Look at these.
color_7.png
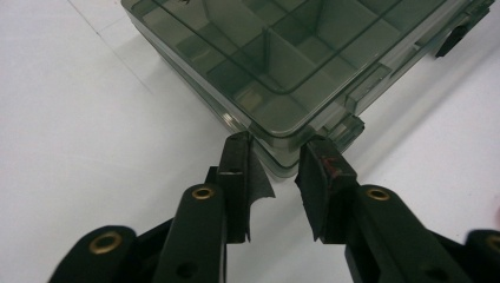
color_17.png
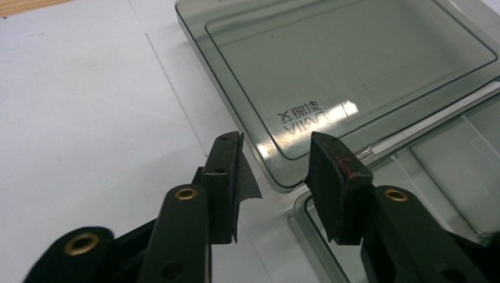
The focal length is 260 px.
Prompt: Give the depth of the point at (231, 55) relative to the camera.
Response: approximately 0.179 metres

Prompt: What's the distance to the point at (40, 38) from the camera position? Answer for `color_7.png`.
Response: approximately 0.195 metres

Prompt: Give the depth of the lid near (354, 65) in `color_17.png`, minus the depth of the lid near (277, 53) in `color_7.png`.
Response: 0.047 metres

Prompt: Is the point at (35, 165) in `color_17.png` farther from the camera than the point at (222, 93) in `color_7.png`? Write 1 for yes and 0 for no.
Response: 1

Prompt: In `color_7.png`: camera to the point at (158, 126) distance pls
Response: approximately 0.168 metres

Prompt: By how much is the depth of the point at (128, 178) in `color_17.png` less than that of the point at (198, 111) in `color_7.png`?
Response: 0.030 metres

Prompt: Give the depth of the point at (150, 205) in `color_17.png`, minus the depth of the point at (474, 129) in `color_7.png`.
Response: -0.025 metres

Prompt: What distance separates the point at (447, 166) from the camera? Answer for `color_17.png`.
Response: approximately 0.145 metres

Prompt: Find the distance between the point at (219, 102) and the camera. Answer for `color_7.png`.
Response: approximately 0.130 metres

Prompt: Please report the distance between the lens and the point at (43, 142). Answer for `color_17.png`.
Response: approximately 0.144 metres

